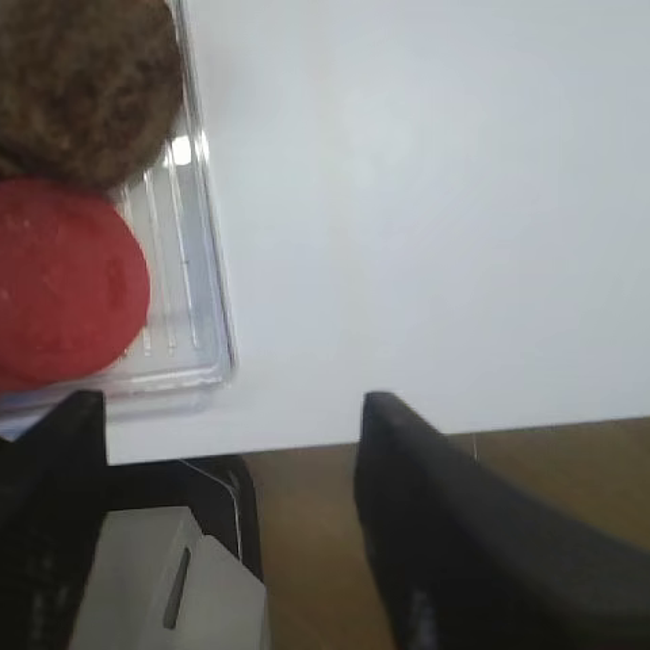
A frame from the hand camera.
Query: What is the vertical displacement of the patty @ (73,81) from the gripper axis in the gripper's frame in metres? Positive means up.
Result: 0.054
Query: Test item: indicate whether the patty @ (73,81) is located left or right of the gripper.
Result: left
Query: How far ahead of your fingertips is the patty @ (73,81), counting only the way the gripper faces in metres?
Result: 0.161
